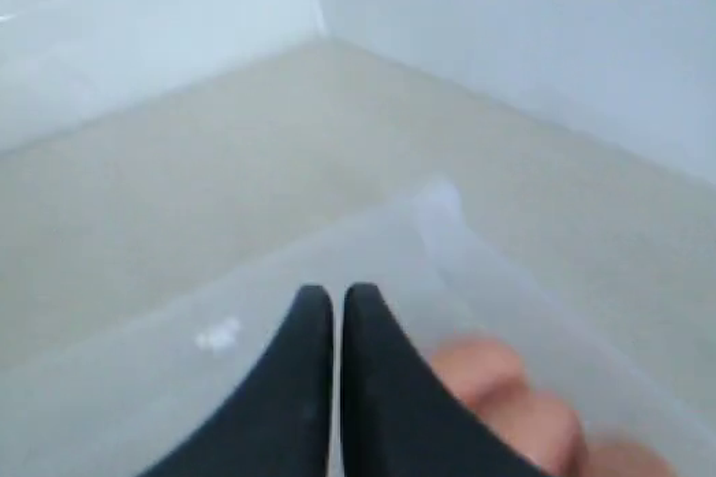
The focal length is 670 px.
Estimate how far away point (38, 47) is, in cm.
79.1
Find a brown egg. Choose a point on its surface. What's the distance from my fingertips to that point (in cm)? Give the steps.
Where the fingertips would meet: pixel (339, 331), depth: about 12.0 cm
Brown egg: pixel (622, 474), depth: about 26.7 cm
Forward = object depth - fingertip depth = 26.7 - 12.0 = 14.7 cm
Right of the fingertips: about 11.0 cm
Down from the fingertips: about 9.5 cm
Distance = sqrt(forward^2 + right^2 + down^2) = sqrt(14.7^2 + 11.0^2 + 9.5^2) = 20.7 cm
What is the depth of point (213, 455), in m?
0.069
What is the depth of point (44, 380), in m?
0.388
